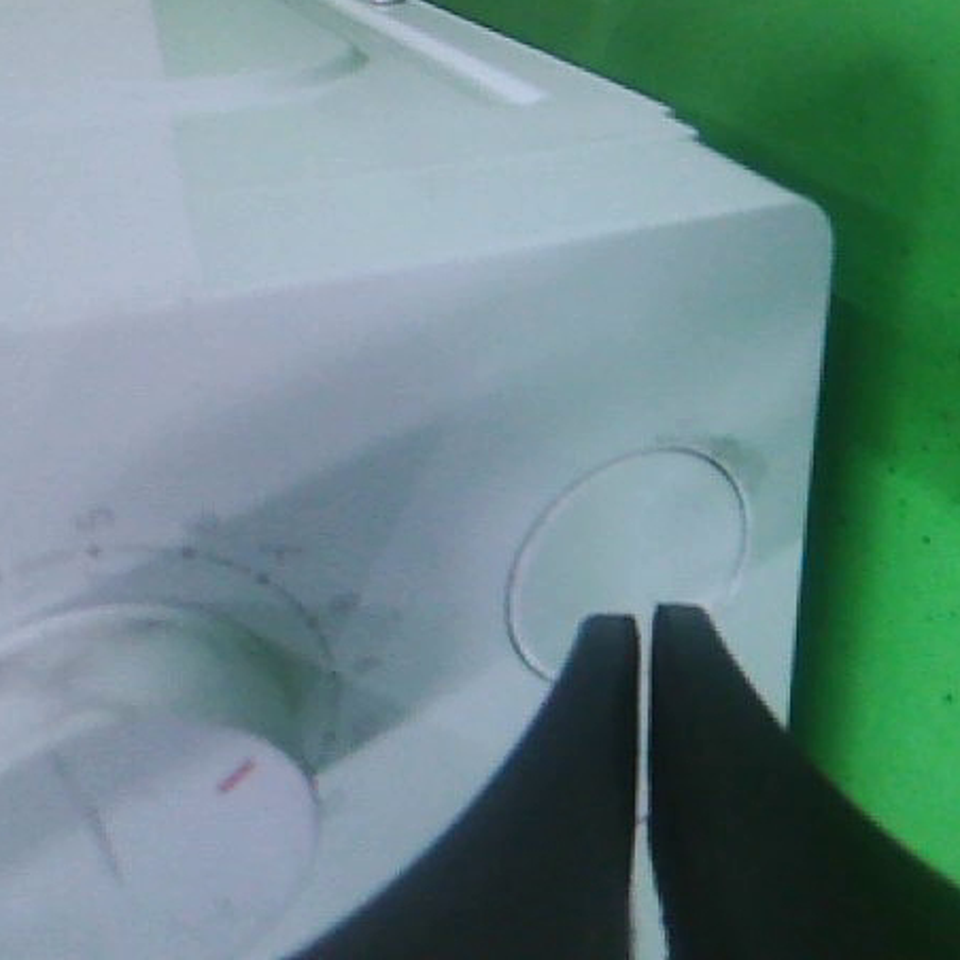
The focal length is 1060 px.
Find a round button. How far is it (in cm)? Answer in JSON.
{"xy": [631, 534], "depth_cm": 13.3}
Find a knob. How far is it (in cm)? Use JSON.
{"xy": [115, 780], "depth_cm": 9.5}
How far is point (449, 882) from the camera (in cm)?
6.7
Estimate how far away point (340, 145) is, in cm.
14.6
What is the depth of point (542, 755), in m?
0.084
